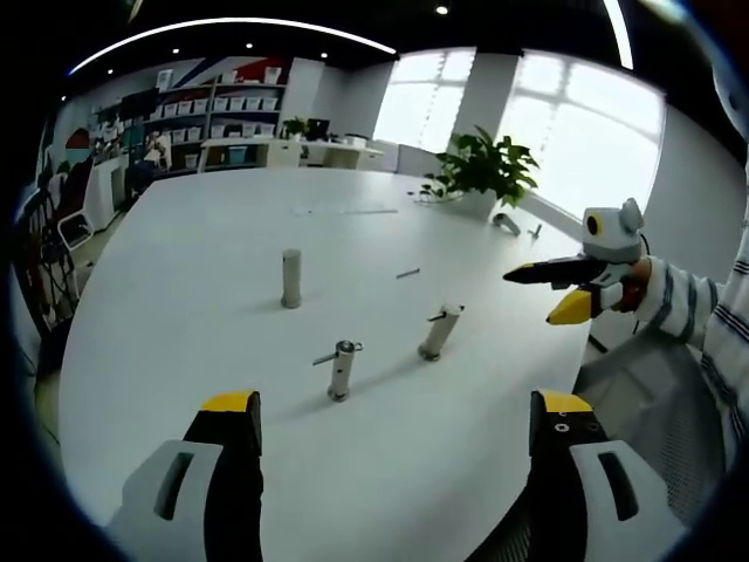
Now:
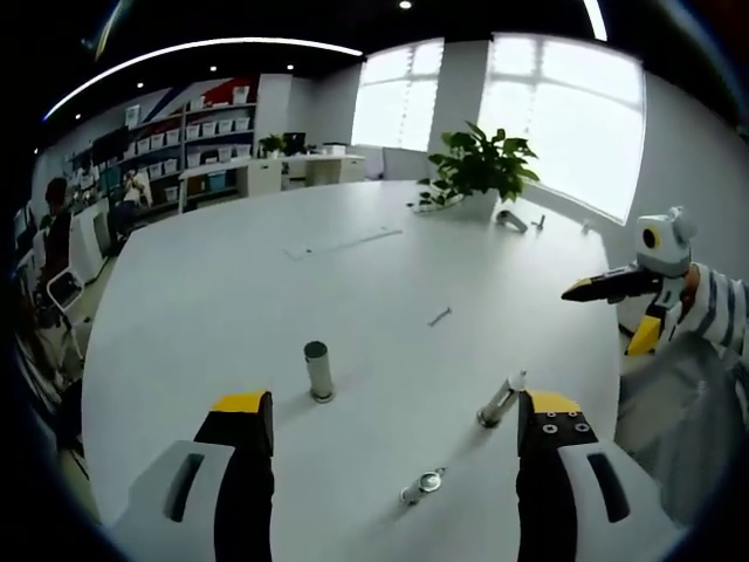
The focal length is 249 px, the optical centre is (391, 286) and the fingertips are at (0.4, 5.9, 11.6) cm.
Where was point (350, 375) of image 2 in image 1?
[319, 294]
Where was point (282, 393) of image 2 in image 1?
[258, 298]
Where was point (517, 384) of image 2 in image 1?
[452, 310]
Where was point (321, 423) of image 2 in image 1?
[283, 322]
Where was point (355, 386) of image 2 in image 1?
[321, 303]
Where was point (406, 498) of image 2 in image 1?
[332, 391]
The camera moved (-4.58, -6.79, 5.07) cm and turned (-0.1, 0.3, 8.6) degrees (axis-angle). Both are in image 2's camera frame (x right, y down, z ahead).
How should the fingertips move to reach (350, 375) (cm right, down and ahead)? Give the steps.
In image 1: (319, 294)
Lens distortion: small
Corrected for the turn = (319, 294) rotated by (0.1, -0.3, -8.6) degrees = (320, 304)
Shift in y = 304 − 375 = -71 px
Pixels from centre = 304 − 286 = 18 px
Depth = (focal length × move down − pixels from centre × move ahead) ÷ shift = (249 × (-6.79) − 18 × 5.07) ÷ (-71) = (-1690.71 − 91.26) ÷ (-71) = -1781.97 ÷ (-71) = 25.1 cm
Right of the camera ≈ -4.4 cm
Down from the camera ≈ 9.4 cm
From the fingertips = (right, down, depth) − fingertips = (-4.4, 9.4, 25.1) − (0.4, 5.9, 11.6) = (-4.8, 3.5, 13.5) cm
Between the fingers? no
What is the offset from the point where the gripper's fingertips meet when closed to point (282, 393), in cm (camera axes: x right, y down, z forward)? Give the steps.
In image 1: (258, 298)
Lens distortion: too large to triangulate
Depth by eye ≈ 20.9 cm
Right of the camera ≈ -10.6 cm
Down from the camera ≈ 10.4 cm
From the fingertips = (right, down, depth) − fingertips = (-10.6, 10.4, 20.9) − (0.4, 5.9, 11.6) = (-11.0, 4.5, 9.3) cm
Between the fingers? no
